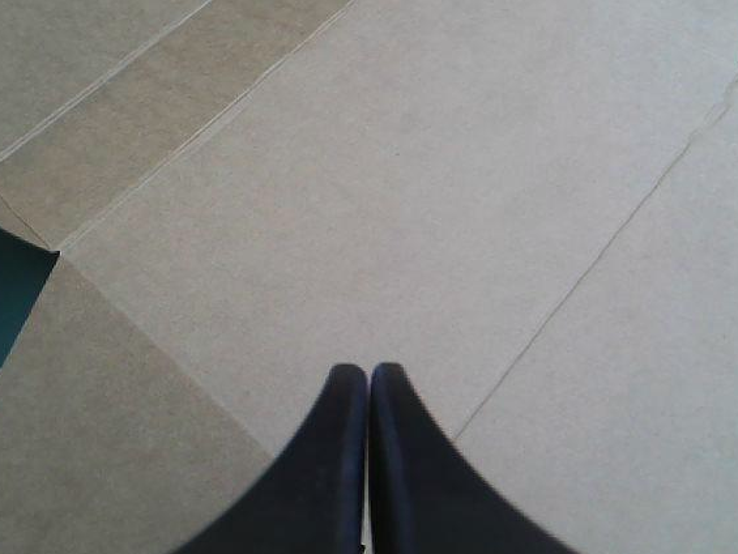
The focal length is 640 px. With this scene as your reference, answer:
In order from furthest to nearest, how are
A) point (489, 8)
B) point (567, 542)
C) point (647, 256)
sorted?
point (489, 8) > point (647, 256) > point (567, 542)

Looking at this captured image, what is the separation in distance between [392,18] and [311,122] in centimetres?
8.2

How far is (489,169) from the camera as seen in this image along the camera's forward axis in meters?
0.297

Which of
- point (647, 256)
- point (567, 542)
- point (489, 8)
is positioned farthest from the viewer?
point (489, 8)

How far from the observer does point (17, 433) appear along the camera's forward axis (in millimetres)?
260

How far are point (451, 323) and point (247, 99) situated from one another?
0.536ft

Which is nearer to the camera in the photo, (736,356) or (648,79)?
(736,356)

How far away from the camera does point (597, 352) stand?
0.827 feet

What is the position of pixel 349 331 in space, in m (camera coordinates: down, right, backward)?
(0.022, -0.008, -0.266)

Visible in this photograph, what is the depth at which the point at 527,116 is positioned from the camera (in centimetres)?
30.9

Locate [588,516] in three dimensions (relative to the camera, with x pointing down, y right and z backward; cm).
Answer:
(8.1, 7.4, -22.7)

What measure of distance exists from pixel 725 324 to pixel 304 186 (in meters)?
0.184

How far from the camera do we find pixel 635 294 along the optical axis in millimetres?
261

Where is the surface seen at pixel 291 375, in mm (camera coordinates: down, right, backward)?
(39, -31, -260)

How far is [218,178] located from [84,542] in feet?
0.536

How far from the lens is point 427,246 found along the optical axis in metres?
0.281

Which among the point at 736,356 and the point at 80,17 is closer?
the point at 736,356

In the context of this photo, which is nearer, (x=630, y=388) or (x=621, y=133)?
(x=630, y=388)

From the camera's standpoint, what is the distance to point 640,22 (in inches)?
12.99

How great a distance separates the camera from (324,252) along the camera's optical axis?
0.934 feet

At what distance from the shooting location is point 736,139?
0.954ft

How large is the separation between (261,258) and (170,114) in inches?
4.18

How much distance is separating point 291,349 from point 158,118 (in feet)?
0.505
